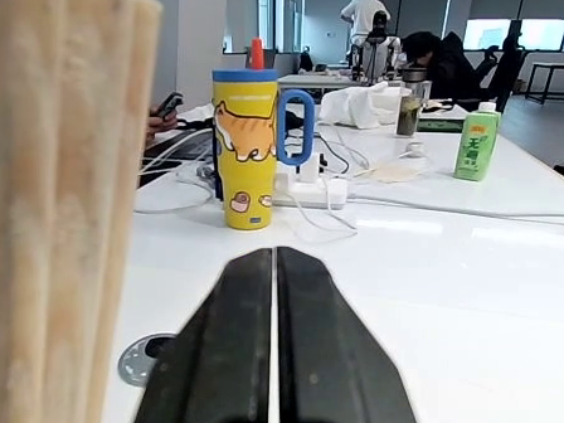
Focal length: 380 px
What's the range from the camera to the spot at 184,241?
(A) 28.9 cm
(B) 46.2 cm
B
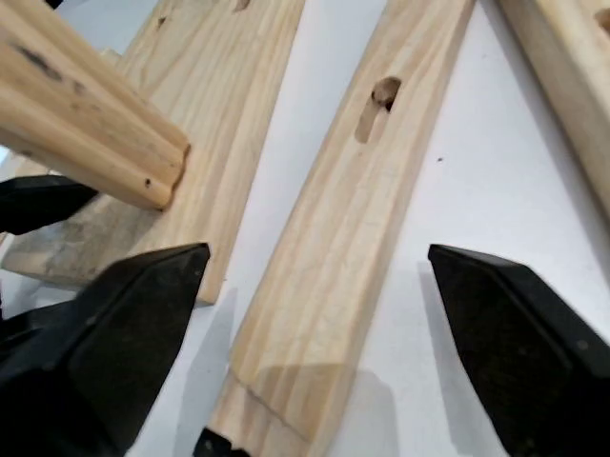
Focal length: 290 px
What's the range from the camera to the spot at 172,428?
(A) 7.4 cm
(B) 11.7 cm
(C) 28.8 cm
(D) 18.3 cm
B
